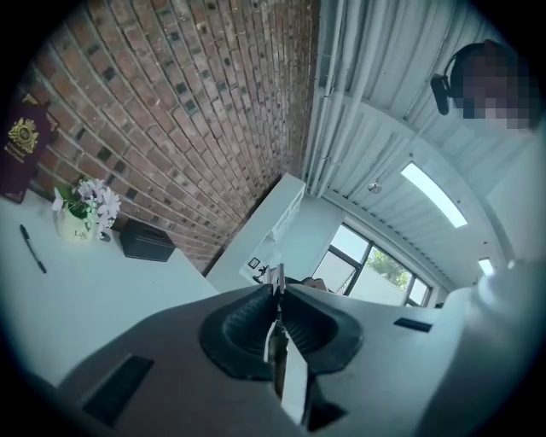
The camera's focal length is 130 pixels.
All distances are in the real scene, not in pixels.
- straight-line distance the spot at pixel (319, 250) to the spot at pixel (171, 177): 2.41 metres.
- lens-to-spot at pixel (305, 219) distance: 2.53 metres.
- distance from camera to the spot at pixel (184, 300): 0.36 metres.
